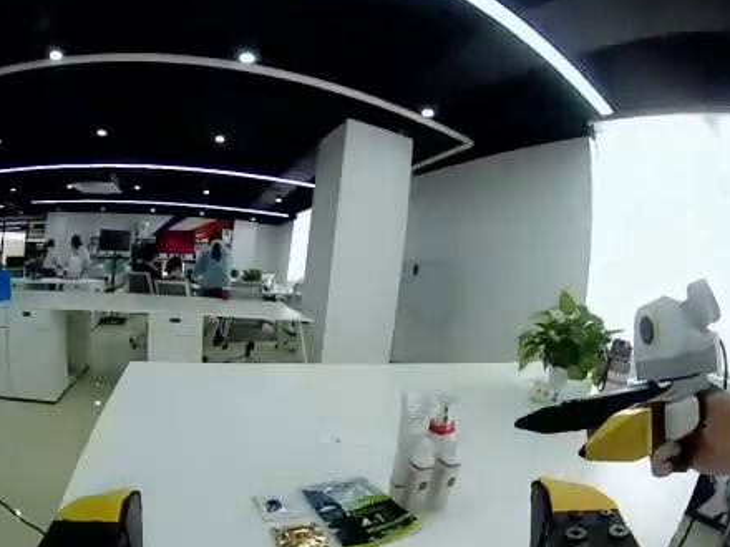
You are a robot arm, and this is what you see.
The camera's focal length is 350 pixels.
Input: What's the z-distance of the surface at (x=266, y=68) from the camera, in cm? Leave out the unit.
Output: 232.2
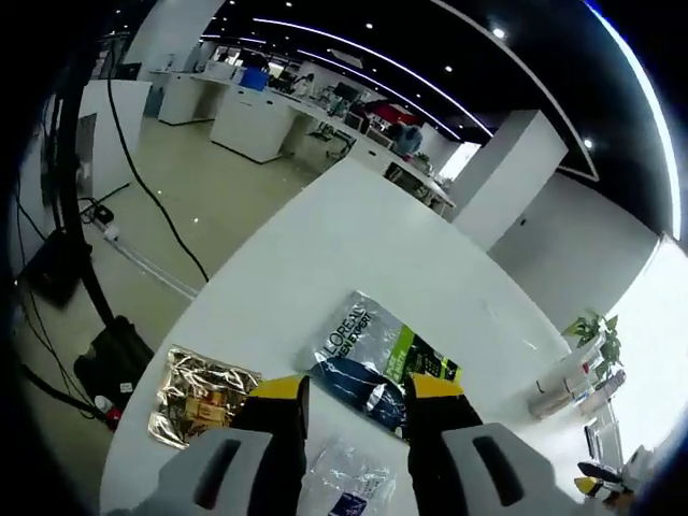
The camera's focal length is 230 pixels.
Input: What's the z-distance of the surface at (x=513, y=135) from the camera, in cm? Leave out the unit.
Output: 187.9
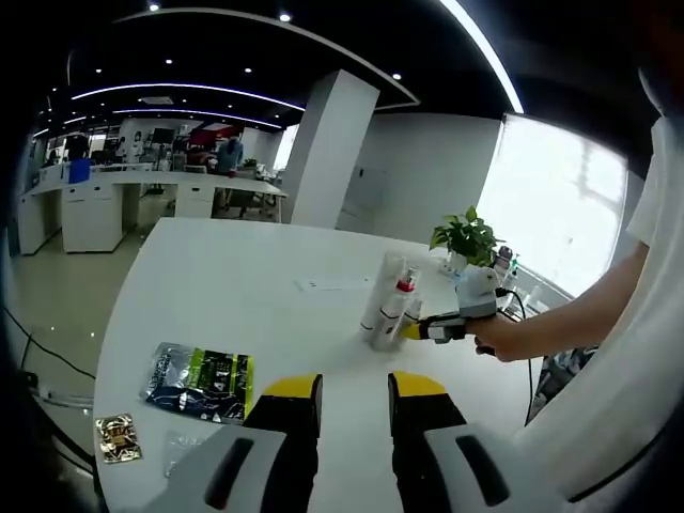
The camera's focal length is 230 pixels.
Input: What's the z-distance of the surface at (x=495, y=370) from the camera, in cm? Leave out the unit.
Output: 43.4
